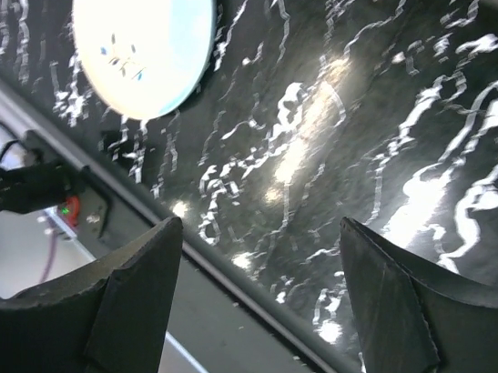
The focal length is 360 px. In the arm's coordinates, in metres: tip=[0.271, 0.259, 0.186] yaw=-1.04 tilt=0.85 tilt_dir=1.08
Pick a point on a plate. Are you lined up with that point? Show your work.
Plate: at (144, 14)
Going straight down, the gripper lands at: (369, 170)
Gap right in the image ≈ -0.241 m
Gap up in the image ≈ 0.156 m
Image right, in the arm's axes = (cos(yaw), sin(yaw)) = (cos(-1.04), sin(-1.04)) = (0.506, -0.862)
Image up, in the arm's axes = (-sin(yaw), cos(yaw)) = (0.862, 0.506)
Move = gap right × image right + gap up × image up = -0.241 × (0.506, -0.862) + 0.156 × (0.862, 0.506) = (0.013, 0.287) m
Target = tip + move = (0.271, 0.259) + (0.013, 0.287) = (0.284, 0.546) m
Length of the move = √(0.013² + 0.287²) = 0.287 m
Lined up (within 0.02 m)? 0.287 ≥ 0.02, so no
